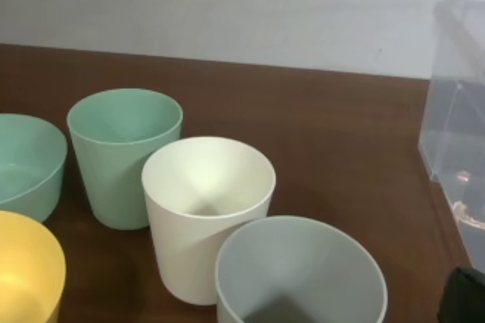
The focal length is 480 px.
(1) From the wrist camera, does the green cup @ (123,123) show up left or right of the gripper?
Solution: left
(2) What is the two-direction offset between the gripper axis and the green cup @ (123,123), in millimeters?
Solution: left 74 millimeters, down 89 millimeters
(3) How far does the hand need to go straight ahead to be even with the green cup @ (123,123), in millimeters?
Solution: 264 millimeters
